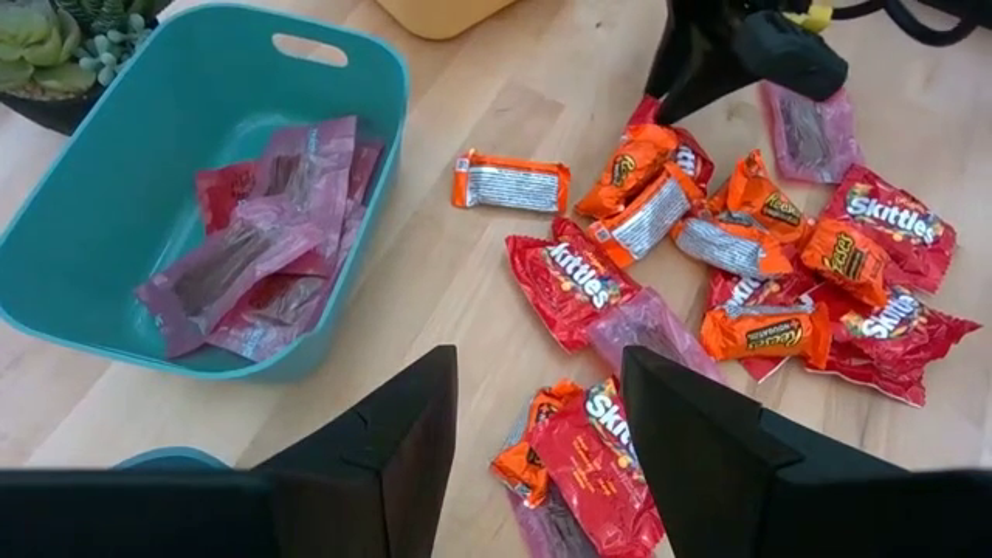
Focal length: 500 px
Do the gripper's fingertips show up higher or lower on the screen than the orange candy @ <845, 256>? lower
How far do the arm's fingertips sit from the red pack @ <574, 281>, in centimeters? approximately 20.2 centimeters
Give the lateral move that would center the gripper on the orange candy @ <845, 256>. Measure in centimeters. right by 21.0 centimeters
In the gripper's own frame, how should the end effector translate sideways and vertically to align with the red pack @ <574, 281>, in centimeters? right by 3.4 centimeters, down by 4.8 centimeters
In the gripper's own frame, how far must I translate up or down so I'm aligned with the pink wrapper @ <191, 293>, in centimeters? down by 4.8 centimeters
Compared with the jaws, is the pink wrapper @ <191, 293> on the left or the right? left
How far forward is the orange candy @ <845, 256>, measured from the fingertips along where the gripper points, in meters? approximately 0.210 meters
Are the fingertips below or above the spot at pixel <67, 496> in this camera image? above
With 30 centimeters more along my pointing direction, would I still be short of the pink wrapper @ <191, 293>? no
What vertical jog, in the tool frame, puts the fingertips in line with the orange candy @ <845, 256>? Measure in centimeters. down by 3.7 centimeters
